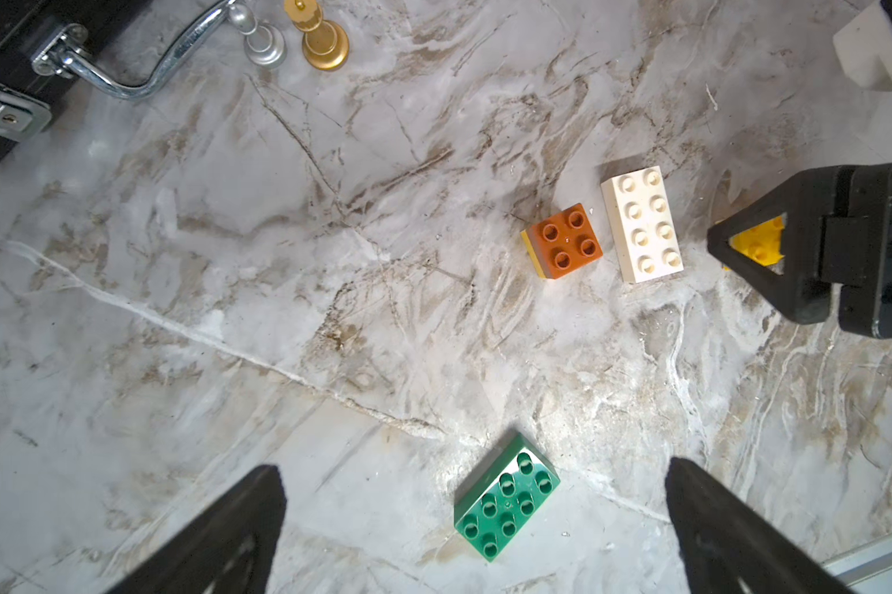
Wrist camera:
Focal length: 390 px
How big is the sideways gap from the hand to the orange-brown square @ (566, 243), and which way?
0.053 m to the right
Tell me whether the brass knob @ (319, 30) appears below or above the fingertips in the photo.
above
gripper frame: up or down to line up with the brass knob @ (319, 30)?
up
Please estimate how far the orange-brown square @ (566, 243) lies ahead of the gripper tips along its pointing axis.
0.140 m
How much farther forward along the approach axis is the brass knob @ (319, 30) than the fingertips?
0.203 m
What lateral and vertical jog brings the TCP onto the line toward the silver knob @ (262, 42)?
0.130 m to the left / 0.093 m up
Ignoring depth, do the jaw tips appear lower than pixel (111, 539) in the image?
no
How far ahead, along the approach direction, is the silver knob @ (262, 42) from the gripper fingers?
0.209 m
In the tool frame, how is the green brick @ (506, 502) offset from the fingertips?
0.020 m to the right / 0.142 m down / 0.088 m forward
